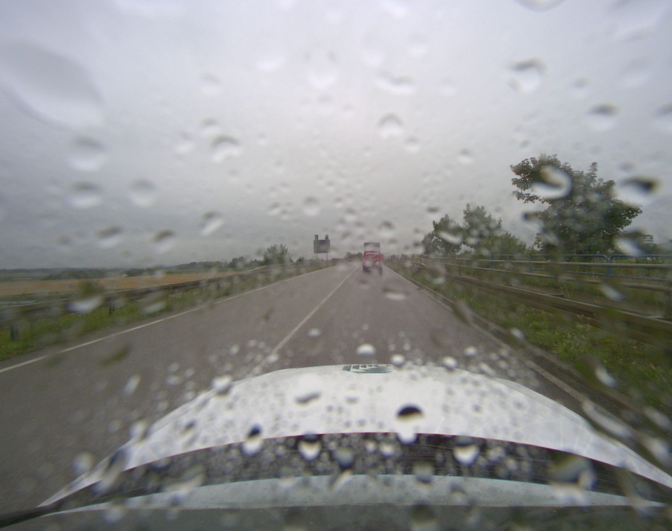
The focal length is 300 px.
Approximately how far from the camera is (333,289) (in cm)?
1343

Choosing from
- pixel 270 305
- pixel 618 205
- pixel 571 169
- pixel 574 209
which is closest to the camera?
pixel 270 305

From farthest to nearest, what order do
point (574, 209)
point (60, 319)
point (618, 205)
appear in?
point (574, 209), point (618, 205), point (60, 319)

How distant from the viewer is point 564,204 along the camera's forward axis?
12556mm

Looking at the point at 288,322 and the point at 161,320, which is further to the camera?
the point at 161,320

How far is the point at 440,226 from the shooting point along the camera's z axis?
3699cm

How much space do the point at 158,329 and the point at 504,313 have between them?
23.9ft

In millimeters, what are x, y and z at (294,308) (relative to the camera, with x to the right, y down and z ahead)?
(-1148, 1195, 8695)

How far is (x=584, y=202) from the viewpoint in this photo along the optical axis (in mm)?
12242

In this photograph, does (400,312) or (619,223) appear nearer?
(400,312)

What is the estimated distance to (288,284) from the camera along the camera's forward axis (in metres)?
15.8

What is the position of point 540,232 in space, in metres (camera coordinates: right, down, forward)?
(11.26, -1.77, 15.36)

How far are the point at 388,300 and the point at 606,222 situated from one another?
10.7m

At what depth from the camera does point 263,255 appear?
121 ft

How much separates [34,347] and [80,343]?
0.59 m

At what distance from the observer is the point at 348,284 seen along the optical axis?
15.2 metres

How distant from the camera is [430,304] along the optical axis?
28.8 feet

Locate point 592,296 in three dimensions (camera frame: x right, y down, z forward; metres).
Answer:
(7.75, 0.93, 8.35)

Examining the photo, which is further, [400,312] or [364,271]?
[364,271]

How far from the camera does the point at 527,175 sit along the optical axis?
46.4 ft

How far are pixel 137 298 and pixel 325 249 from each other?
150 ft

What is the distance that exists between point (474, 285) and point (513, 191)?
8.94 metres

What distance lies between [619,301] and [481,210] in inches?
765
